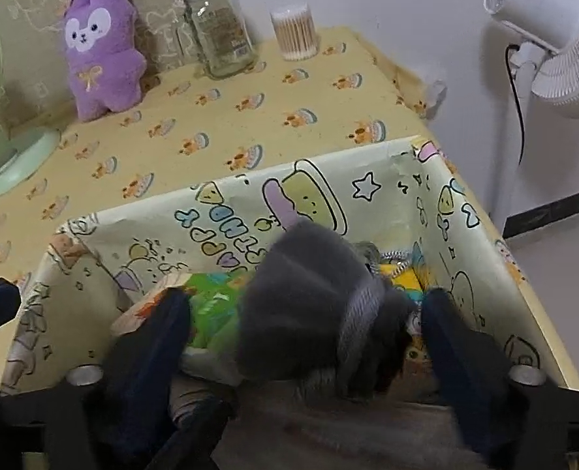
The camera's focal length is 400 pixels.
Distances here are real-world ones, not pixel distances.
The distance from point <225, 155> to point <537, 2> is 48.6 centimeters.
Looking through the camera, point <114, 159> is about 44.5 centimeters away.
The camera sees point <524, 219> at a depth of 103.1 centimeters.
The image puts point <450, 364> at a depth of 8.4 centimeters.
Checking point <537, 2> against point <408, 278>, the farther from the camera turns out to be point <537, 2>.
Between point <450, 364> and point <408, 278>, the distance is 12.1 centimeters.
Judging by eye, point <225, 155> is 38.6 centimeters from the camera.
